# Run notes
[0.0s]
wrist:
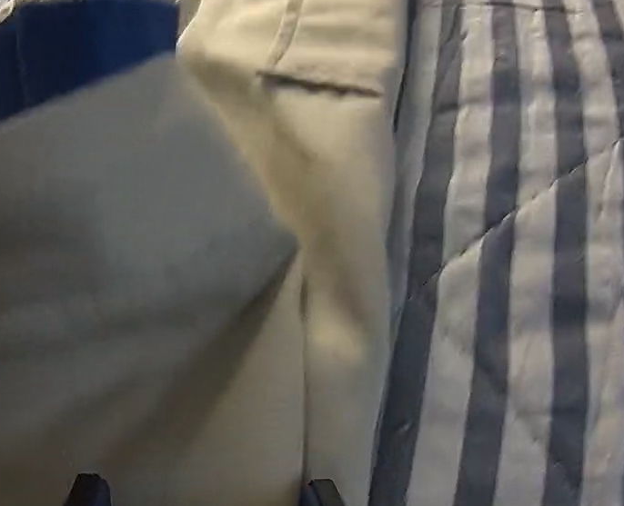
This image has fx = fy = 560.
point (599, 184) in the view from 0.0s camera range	17.0 cm
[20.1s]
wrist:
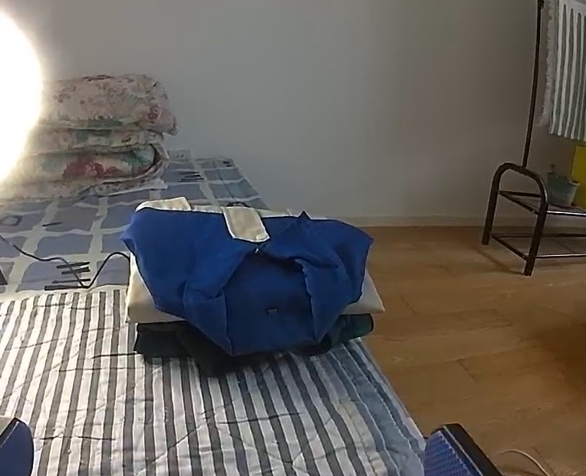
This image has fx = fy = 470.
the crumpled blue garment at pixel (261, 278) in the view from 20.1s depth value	56.3 cm
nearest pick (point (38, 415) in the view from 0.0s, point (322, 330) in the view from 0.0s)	point (38, 415) in the view from 0.0s
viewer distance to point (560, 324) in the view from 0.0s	15.4 cm
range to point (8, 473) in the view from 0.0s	10.6 cm
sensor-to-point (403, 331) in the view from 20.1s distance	124.5 cm
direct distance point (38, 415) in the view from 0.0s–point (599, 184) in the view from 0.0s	17.9 cm
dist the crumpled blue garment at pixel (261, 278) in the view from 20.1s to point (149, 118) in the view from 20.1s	76.9 cm
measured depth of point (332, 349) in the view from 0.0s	14.6 cm
